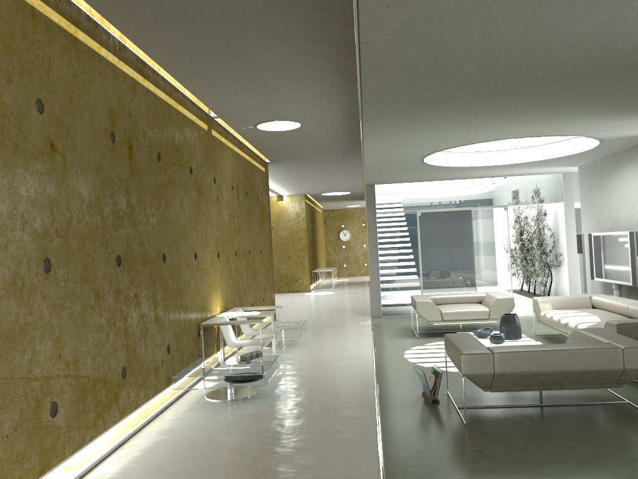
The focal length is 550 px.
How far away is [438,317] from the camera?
8.43m

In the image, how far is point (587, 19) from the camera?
319cm

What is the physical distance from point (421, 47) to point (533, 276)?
995cm

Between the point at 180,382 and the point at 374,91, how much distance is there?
11.1 ft

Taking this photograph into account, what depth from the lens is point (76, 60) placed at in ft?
13.0

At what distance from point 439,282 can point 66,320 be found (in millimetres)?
8508

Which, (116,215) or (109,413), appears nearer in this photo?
(109,413)

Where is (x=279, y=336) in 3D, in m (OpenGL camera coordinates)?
(-0.59, -1.45, -8.25)

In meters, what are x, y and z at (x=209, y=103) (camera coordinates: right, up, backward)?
(-1.34, 1.66, -6.77)

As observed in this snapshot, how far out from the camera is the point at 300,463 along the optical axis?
3797mm

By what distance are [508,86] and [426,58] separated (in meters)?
1.15

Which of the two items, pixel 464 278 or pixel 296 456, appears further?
pixel 464 278

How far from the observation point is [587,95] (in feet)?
16.3

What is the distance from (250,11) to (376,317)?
26.0ft

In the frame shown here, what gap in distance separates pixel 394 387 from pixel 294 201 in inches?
525

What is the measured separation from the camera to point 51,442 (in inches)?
134

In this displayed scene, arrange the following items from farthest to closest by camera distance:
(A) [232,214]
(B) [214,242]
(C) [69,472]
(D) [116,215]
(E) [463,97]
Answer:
(A) [232,214], (B) [214,242], (E) [463,97], (D) [116,215], (C) [69,472]

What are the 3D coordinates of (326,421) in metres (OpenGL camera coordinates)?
(0.06, -1.54, -4.68)

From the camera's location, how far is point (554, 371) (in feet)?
14.1

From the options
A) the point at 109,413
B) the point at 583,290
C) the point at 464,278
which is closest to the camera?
the point at 109,413

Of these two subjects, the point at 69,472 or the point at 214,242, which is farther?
the point at 214,242

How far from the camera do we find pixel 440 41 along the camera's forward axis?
134 inches

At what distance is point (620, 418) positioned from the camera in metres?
4.35
